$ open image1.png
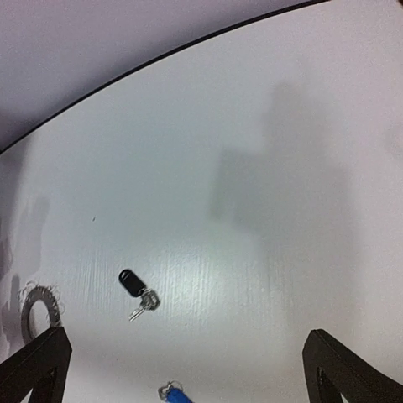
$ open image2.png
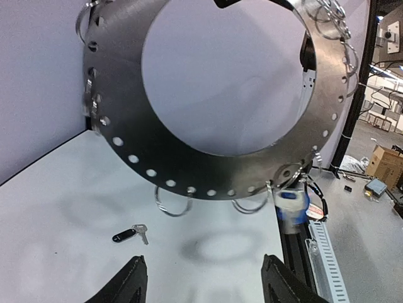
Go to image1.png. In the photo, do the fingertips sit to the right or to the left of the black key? Right.
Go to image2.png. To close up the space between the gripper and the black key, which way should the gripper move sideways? Left.
